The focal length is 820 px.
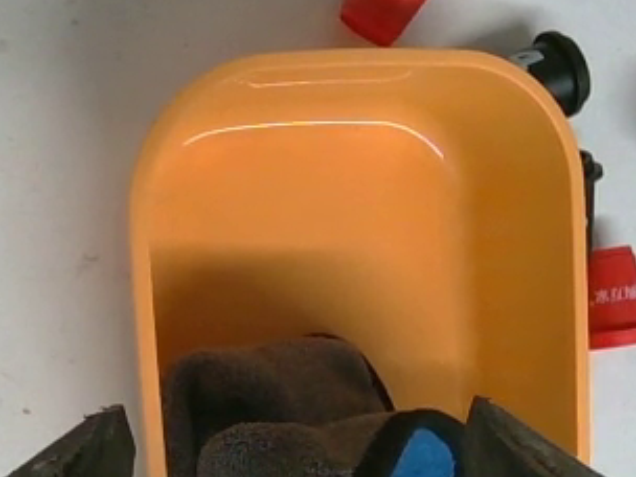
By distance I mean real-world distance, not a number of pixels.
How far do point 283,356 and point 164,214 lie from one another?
0.230 feet

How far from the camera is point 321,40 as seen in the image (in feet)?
1.094

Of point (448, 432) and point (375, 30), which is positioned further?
point (375, 30)

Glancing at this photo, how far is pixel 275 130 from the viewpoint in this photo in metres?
0.322

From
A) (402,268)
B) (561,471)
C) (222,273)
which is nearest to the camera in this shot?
(561,471)

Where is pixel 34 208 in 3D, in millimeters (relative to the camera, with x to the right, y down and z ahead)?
(-104, -11, 295)

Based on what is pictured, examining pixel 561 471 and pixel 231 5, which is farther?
pixel 231 5

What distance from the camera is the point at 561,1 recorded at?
0.374 meters

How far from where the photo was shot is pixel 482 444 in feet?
0.415

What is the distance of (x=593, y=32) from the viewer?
38.1 cm

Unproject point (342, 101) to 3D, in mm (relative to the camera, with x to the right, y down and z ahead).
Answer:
(9, -51, 316)

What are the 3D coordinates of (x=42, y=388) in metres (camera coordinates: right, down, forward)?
(-0.104, 0.056, 0.298)

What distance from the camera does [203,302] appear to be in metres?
0.317

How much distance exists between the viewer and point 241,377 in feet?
0.924

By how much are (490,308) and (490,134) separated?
7.4 centimetres

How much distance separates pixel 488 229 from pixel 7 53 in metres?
0.199

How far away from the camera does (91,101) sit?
30.1 cm

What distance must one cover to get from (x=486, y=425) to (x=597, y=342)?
256 millimetres

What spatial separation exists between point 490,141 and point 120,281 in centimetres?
15.2

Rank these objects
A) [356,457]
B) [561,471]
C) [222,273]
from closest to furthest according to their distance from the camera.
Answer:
[561,471], [356,457], [222,273]

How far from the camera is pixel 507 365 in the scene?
343 mm

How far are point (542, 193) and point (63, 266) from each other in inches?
7.12

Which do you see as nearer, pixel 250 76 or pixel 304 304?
pixel 250 76
